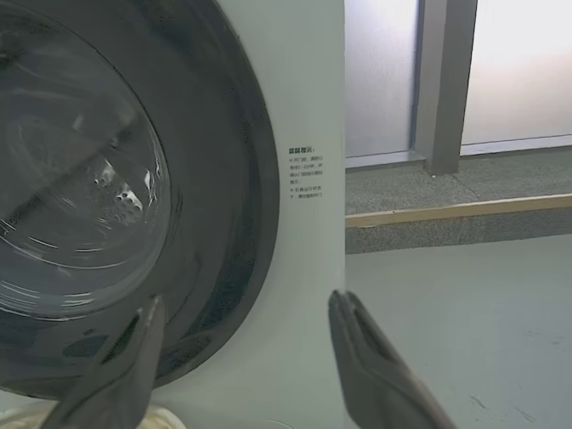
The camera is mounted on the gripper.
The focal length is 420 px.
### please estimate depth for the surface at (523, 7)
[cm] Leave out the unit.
127.2

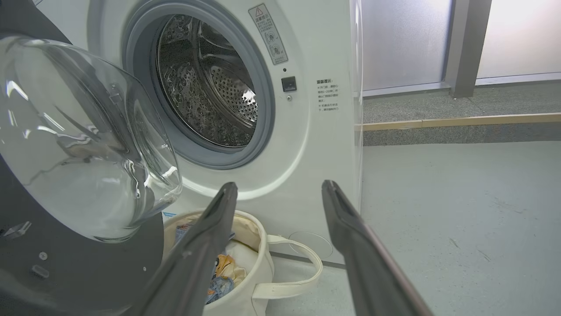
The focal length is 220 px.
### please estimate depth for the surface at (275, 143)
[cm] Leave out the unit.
41.2

